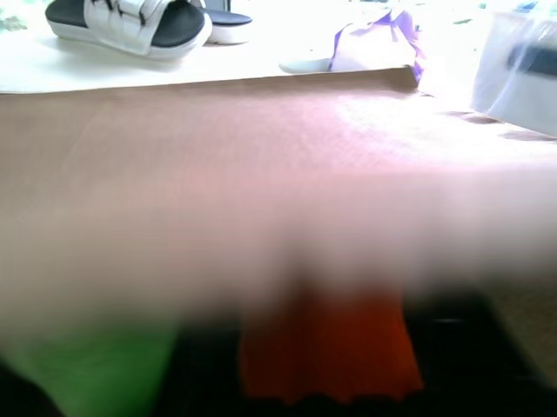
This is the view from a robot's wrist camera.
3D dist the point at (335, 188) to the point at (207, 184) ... 2.8 cm.
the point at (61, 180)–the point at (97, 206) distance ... 5.6 cm.
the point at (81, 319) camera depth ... 5.2 cm.
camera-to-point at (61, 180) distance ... 11.5 cm.
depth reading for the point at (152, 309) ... 5.3 cm.
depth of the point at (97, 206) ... 7.3 cm.
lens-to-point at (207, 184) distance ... 7.7 cm.
